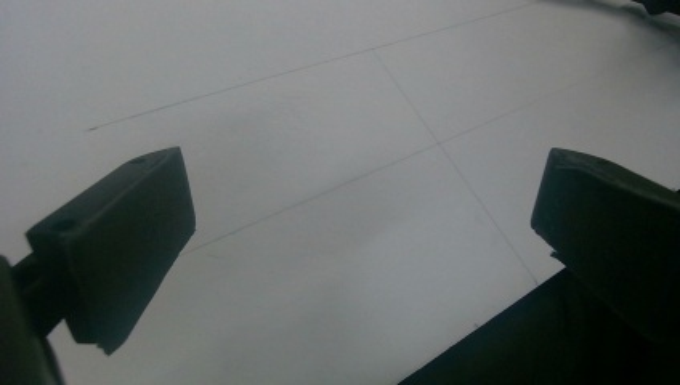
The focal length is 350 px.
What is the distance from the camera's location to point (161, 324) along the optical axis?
0.165 metres

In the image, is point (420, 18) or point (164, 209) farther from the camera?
point (420, 18)

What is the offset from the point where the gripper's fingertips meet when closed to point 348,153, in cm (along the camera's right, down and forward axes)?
(0.1, -2.1, 11.7)

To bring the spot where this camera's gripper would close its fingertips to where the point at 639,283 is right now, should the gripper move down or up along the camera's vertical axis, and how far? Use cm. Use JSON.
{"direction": "down", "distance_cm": 2.1}

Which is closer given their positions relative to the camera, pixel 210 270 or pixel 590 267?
pixel 590 267

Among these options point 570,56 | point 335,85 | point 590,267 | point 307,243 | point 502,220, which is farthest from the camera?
point 570,56

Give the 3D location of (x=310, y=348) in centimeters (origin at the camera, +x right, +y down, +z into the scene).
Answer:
(-1.5, 7.7, 17.2)

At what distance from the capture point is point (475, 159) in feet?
0.787

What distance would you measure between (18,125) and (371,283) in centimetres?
21.5

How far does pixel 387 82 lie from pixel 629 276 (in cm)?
21.4

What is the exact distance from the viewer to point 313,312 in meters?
0.180

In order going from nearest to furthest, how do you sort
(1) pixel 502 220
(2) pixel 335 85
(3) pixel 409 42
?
(1) pixel 502 220 < (2) pixel 335 85 < (3) pixel 409 42

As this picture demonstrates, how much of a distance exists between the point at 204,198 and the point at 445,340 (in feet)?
0.502

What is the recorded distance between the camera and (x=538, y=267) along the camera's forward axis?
0.701 ft

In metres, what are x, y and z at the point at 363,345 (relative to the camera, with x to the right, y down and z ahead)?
(0.012, 0.078, 0.177)

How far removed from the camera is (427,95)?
0.842ft

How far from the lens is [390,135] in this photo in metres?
0.236

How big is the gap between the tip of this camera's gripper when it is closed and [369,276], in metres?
0.100

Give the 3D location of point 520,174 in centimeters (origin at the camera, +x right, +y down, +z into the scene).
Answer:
(12.5, -1.3, 24.1)

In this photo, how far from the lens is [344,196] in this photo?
21.1 centimetres

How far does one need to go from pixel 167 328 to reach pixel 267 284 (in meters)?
0.050

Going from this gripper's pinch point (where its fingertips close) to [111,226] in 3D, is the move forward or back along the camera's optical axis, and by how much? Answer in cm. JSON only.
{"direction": "back", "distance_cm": 4.6}

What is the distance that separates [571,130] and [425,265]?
0.171 m

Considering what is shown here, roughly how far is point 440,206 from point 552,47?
203mm

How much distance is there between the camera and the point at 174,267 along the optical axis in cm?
17.5

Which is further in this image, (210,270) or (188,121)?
(188,121)

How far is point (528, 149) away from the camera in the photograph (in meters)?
0.252
